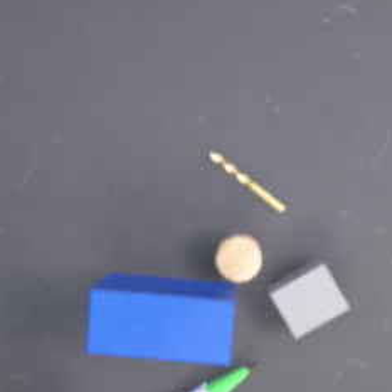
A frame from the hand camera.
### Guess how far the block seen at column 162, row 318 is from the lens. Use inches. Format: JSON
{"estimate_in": 12.7}

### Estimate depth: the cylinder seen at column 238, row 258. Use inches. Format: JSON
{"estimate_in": 13.8}

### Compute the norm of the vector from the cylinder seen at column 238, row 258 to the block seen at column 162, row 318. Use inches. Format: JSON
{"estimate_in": 2.4}

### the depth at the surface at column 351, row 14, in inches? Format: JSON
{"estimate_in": 14.4}

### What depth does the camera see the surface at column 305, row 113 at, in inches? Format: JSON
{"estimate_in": 14.5}

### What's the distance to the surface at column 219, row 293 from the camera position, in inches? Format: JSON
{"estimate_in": 13.3}

